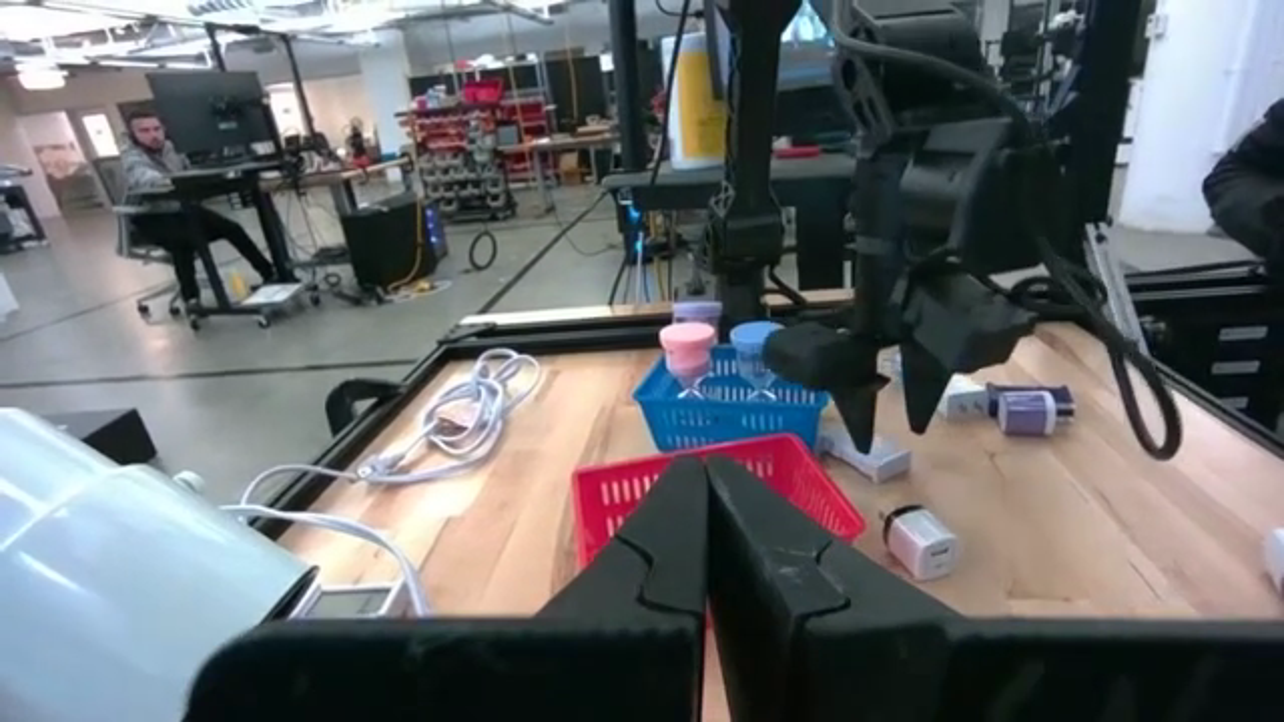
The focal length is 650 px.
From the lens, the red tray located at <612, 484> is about 42.5 cm away.
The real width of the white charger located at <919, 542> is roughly 3.2 cm.
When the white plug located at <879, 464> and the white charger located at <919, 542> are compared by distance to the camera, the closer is the white charger.
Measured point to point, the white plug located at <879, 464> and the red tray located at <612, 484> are 19.5 cm apart.
